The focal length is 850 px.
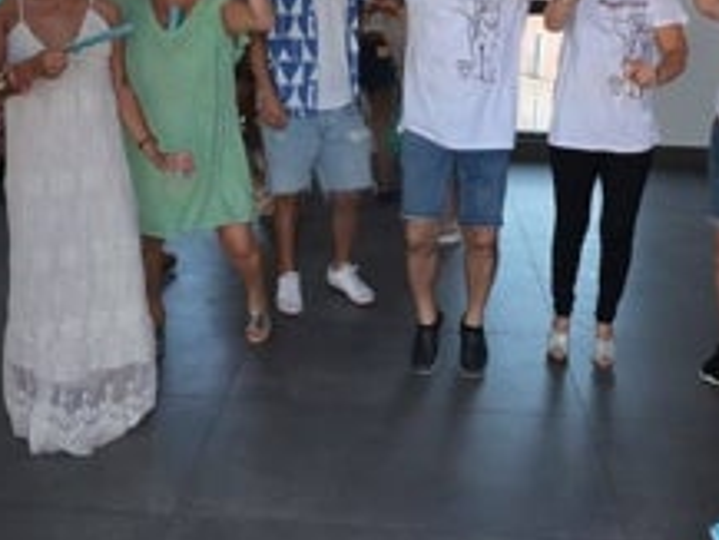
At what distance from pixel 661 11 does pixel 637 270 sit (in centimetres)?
180

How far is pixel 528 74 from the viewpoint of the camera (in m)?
6.77

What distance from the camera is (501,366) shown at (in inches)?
129

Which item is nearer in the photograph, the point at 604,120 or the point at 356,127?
the point at 604,120

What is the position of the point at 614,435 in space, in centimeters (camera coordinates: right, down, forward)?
(84, 51, 288)

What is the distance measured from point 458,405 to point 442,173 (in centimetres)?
80

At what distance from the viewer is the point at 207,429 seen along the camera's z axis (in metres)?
2.89

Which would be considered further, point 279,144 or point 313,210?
point 313,210

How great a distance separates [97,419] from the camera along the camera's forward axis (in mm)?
2774

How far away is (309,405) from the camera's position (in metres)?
3.02

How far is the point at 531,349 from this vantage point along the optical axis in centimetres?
340

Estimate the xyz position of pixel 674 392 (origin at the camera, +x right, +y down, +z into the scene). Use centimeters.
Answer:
(113, 41, 313)

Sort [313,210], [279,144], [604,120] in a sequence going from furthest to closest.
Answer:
[313,210]
[279,144]
[604,120]

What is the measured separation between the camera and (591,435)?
2.88m

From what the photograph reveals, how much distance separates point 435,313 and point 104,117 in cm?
144

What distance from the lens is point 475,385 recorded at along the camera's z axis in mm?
3152

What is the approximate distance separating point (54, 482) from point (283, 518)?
689 mm

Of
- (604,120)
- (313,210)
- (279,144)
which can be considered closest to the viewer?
(604,120)

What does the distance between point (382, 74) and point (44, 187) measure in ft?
8.84

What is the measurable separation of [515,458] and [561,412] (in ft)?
1.09

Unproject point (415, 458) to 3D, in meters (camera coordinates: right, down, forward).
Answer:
(0.18, 0.55, 2.75)

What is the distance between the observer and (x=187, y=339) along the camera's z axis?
3.48 metres
